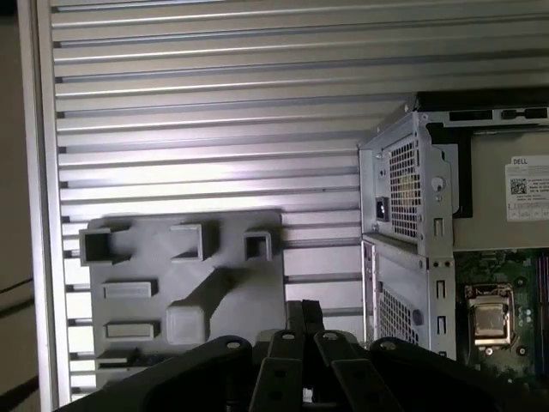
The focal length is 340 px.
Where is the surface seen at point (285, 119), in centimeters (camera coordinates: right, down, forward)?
(1.1, -9.9, 37.5)

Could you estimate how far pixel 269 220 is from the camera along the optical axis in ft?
1.23

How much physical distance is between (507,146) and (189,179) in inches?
11.65

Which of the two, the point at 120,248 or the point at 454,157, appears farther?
the point at 120,248

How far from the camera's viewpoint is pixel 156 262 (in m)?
0.38

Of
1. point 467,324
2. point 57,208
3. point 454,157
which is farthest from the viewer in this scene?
point 57,208

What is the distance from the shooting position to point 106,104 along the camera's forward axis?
1.253 feet

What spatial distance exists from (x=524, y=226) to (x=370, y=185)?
161mm

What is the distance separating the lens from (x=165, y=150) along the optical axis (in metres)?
0.38

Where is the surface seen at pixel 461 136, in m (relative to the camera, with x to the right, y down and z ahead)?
(0.115, -0.045, 0.208)

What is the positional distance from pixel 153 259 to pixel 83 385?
0.566 feet

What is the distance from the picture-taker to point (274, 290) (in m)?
0.38

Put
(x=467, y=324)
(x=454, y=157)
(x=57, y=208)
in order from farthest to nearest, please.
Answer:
(x=57, y=208)
(x=467, y=324)
(x=454, y=157)

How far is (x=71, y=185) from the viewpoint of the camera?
1.274 ft

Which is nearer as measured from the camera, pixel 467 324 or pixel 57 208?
pixel 467 324

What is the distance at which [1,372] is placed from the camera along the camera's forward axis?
3.832 feet

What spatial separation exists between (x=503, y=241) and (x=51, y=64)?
0.48m

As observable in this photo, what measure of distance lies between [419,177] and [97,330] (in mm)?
370

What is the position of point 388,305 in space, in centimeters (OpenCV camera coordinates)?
(9.6, 8.1, 28.6)

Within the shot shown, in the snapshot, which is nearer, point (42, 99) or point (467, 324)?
point (467, 324)

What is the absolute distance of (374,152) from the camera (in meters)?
0.35

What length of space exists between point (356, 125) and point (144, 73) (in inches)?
9.62

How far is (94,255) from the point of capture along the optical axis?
35.6 cm
